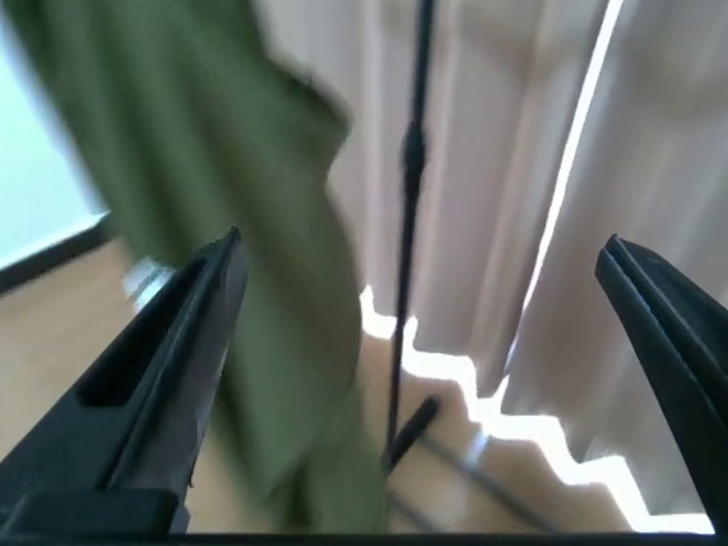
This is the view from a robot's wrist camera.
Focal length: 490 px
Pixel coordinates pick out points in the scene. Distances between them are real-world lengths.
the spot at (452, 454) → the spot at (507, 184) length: 618 mm
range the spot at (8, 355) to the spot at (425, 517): 1259 mm
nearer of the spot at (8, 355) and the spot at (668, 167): the spot at (668, 167)
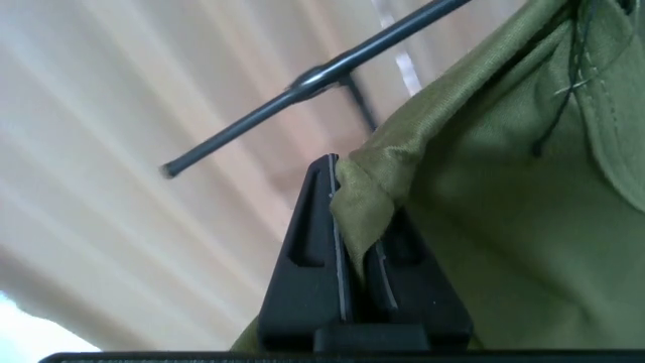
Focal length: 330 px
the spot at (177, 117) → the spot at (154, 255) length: 449 mm
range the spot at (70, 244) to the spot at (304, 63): 858 mm
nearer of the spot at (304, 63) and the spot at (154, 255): the spot at (304, 63)
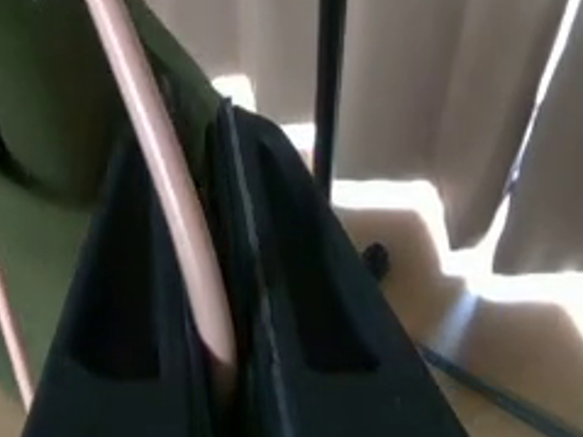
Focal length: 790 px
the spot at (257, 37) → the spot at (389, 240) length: 350 mm
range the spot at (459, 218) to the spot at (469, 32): 379 mm
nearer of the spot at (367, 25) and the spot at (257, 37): the spot at (367, 25)
